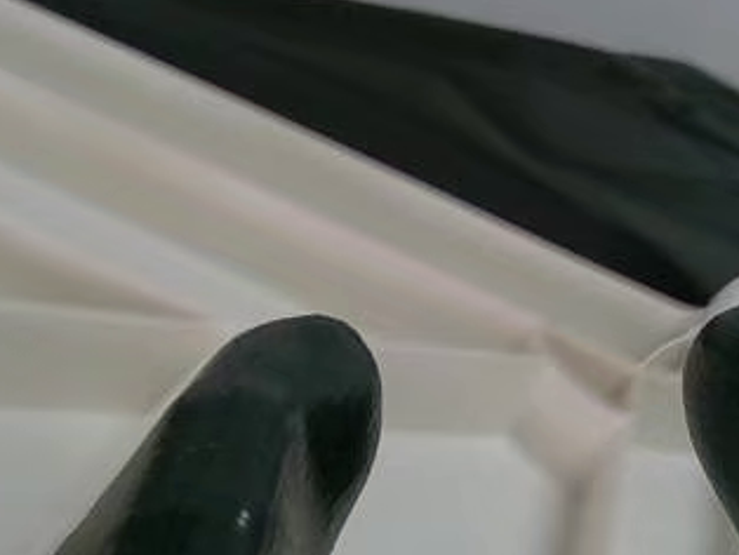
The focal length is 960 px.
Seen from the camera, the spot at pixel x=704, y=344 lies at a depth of 94 mm.
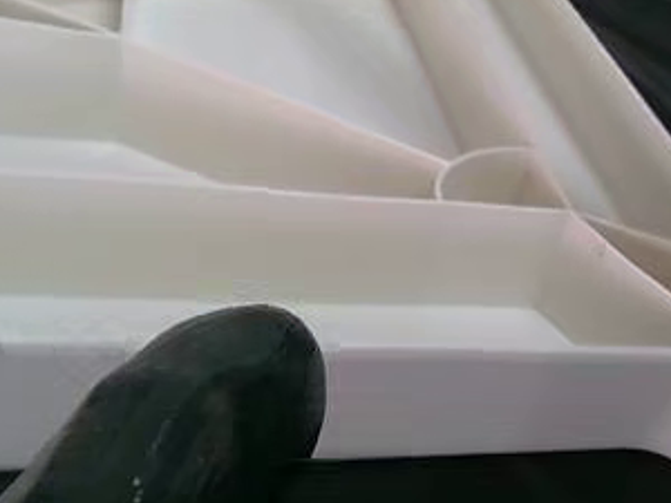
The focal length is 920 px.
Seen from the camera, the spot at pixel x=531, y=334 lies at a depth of 218 mm.
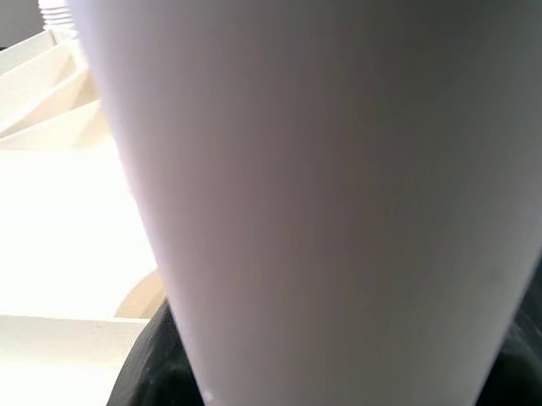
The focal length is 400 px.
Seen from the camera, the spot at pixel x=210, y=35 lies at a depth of 40 mm.
